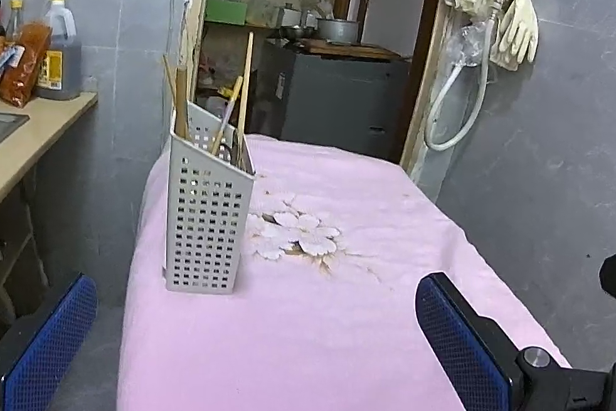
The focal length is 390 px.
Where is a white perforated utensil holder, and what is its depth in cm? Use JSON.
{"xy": [208, 191], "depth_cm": 32.7}
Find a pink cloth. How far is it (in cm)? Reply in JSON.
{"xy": [288, 409], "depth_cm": 26.3}
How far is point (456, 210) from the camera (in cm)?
107.2
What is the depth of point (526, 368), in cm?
6.0
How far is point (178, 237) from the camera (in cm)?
34.6
